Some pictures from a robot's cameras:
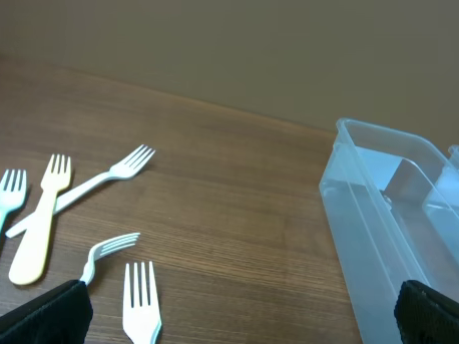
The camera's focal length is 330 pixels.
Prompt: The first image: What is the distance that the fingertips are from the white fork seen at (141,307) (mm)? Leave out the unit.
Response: 183

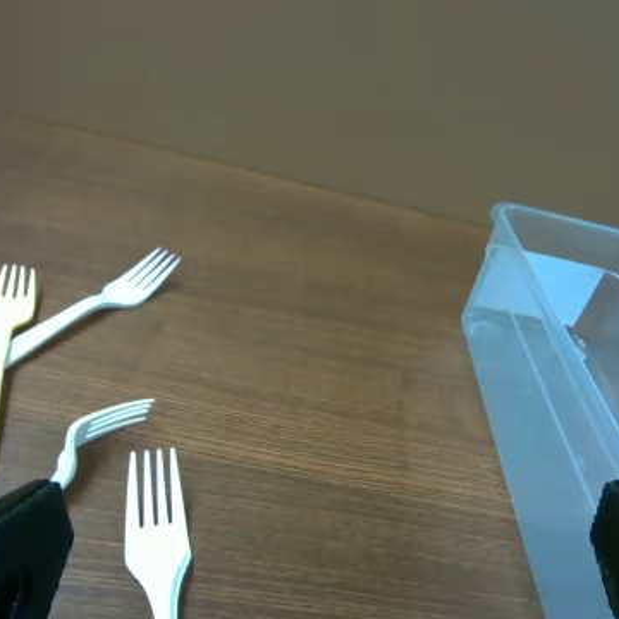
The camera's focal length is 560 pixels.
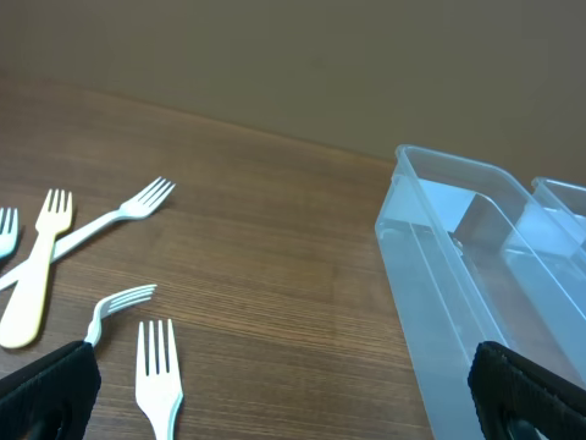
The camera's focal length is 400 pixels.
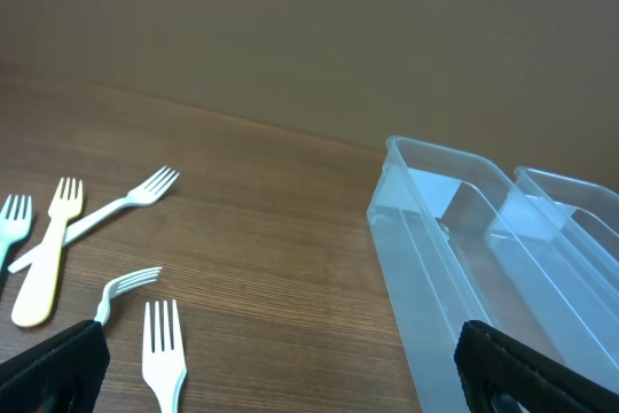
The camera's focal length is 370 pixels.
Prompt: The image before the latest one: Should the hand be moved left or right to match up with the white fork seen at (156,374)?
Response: left

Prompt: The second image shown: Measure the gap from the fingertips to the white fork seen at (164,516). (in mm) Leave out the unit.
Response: 185

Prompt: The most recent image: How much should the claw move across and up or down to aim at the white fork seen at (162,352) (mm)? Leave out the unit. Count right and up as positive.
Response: (-82, -124)

